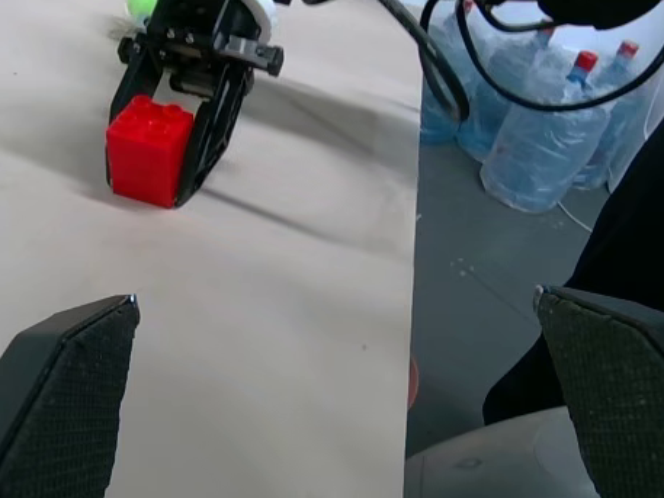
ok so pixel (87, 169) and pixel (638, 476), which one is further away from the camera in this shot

Pixel (87, 169).

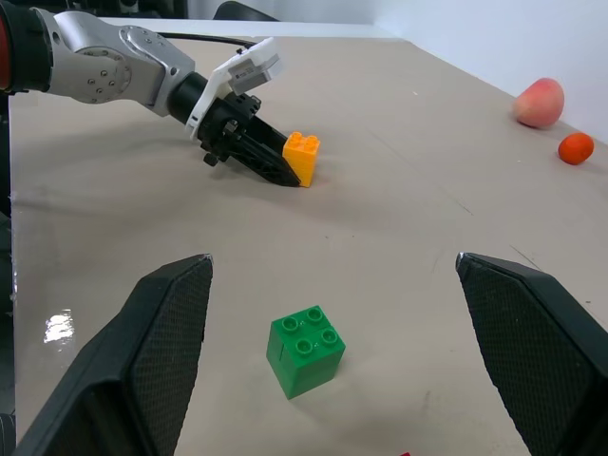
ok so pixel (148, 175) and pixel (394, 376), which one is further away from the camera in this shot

Pixel (148, 175).

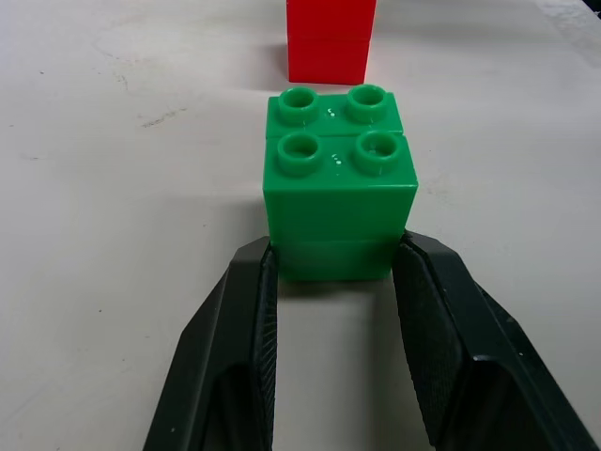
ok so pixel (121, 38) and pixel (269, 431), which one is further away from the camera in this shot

Pixel (121, 38).

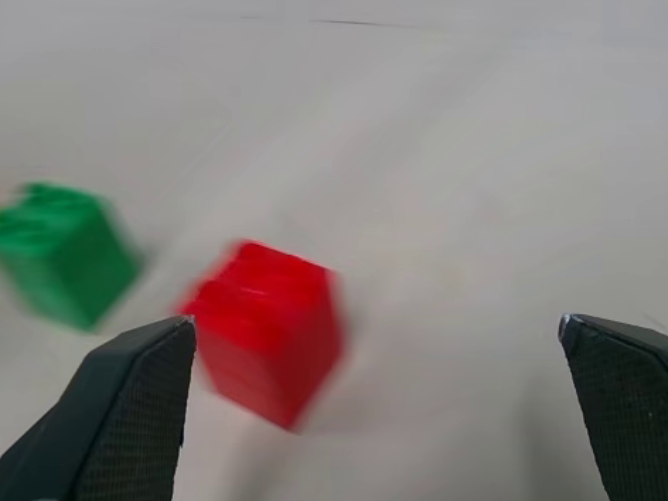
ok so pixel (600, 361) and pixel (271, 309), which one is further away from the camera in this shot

Pixel (271, 309).

